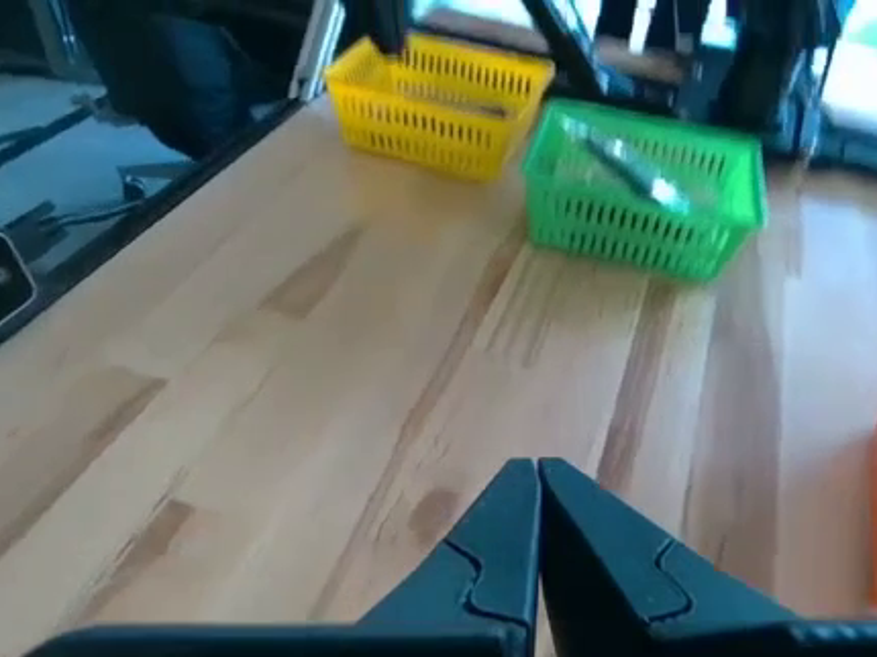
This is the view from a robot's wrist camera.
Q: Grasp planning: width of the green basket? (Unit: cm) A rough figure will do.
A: 16 centimetres
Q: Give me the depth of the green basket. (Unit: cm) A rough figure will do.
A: 43 centimetres
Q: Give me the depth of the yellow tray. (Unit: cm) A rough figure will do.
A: 48 centimetres
